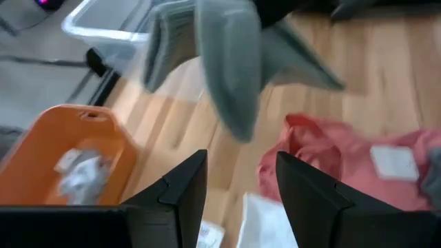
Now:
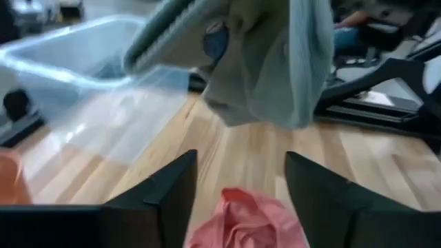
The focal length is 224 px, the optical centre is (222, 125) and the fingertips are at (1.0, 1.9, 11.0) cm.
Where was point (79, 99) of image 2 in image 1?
[138, 52]
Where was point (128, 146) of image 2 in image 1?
[191, 86]
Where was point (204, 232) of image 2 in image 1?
[271, 156]
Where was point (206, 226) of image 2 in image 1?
[272, 151]
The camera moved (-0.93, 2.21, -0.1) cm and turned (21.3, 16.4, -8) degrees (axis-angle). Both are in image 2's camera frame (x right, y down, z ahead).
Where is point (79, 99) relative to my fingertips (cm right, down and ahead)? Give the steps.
In image 1: (138, 52)
Lens distortion: small
Corrected for the turn = (138, 52) rotated by (-21.3, -16.4, 8) degrees = (69, 117)
Shift in y = 117 - 99 = 18 px
Pixels from centre = 117 - 125 = -8 px
Depth = (focal length * move down - pixels from centre * move ahead) / shift = (224 * 2.21 - (-8) * (-0.1)) / 18 = (495.04 - 0.8) / 18 = 494.24 / 18 = 27.5 cm
Right of the camera ~ -17.8 cm
Down from the camera ~ -3.2 cm
From the fingertips = (right, down, depth) - fingertips = (-17.8, -3.2, 27.5) - (1.0, 1.9, 11.0) = (-18.8, -5.1, 16.5) cm
Between the fingers? no
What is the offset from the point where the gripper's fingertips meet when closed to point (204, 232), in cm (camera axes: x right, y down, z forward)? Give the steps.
In image 1: (271, 156)
Lens distortion: small
Corrected for the turn = (271, 156) rotated by (-21.3, -16.4, 8) degrees = (196, 252)
Shift in y = 252 - 232 = 20 px
Pixels from centre = 252 - 125 = 127 px
Depth = (focal length * move down - pixels from centre * move ahead) / shift = (224 * 2.21 - 127 * (-0.1)) / 20 = (495.04 - (-12.7)) / 20 = 507.74 / 20 = 25.4 cm
Right of the camera = (x - centre x) * depth / focal length = (204 - 222) * 25.4 / 224 = -2.0 cm
Down from the camera = (y - centre y) * depth / focal length = (232 - 125) * 25.4 / 224 = 12.1 cm
From the fingertips = (right, down, depth) - fingertips = (-2.0, 12.1, 25.4) - (1.0, 1.9, 11.0) = (-3.0, 10.2, 14.4) cm
Between the fingers? no
